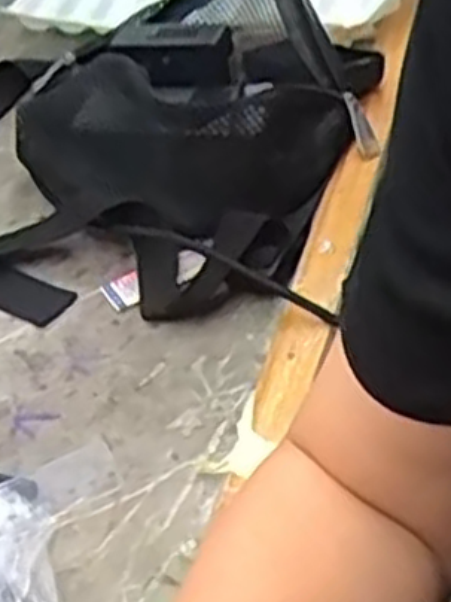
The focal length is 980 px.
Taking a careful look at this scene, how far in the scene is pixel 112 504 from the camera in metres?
0.469

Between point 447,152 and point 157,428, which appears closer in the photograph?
point 447,152

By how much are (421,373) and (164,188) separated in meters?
0.318

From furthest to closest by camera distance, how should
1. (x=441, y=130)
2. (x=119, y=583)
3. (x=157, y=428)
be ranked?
(x=157, y=428) > (x=119, y=583) > (x=441, y=130)

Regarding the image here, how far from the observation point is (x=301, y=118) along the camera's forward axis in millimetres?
609

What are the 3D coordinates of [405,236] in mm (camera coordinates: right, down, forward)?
(55, -19, 306)

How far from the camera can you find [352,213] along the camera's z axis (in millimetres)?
576

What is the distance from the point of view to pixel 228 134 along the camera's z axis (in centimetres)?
59.6

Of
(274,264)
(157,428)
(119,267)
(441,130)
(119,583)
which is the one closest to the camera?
(441,130)

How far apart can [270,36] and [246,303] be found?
270 mm

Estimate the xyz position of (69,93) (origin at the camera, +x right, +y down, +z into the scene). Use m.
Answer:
(-0.103, -0.134, 0.671)

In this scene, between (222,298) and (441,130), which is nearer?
(441,130)

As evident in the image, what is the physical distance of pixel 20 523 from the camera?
453 mm

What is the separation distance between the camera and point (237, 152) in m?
0.600

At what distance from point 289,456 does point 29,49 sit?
605mm

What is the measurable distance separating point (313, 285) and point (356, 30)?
293 millimetres

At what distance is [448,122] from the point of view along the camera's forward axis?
0.891 feet

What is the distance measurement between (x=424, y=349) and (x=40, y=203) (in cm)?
41.5

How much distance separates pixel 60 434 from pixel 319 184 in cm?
22.9

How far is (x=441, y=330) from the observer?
11.66 inches

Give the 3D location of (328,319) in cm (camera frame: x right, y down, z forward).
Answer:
(5.3, 1.0, 51.0)

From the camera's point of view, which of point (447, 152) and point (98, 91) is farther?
point (98, 91)

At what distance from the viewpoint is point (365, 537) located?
0.348m
